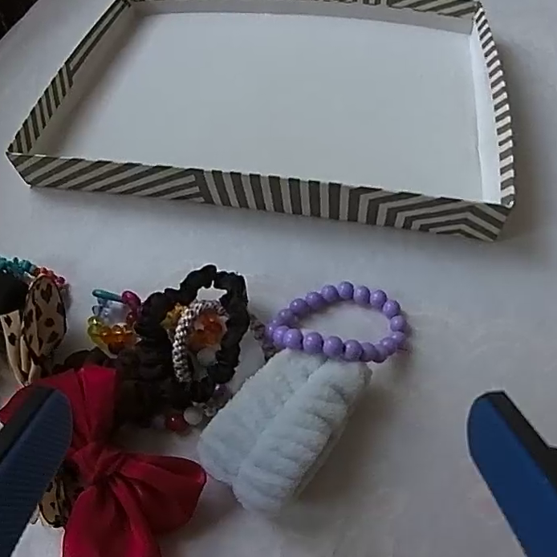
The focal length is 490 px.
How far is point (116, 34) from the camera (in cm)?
41.2
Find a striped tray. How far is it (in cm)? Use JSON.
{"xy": [319, 199], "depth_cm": 27.4}
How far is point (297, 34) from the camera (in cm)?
39.4
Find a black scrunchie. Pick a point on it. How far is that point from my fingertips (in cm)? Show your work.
Where the fingertips would meet: pixel (269, 388), depth ≈ 12.9 cm
Black scrunchie: pixel (150, 391), depth ≈ 22.9 cm
Ahead = object depth - fingertip depth = 22.9 - 12.9 = 10.0 cm
Right of the fingertips ≈ -5.7 cm
Down from the fingertips ≈ 3.1 cm
Straight-line distance = √(ahead² + right² + down²) = √(10.0² + (-5.7)² + 3.1²) = 11.9 cm
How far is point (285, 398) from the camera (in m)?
0.21
